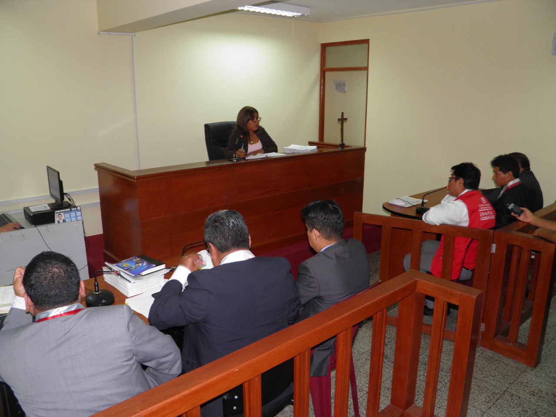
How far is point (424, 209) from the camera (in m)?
4.017
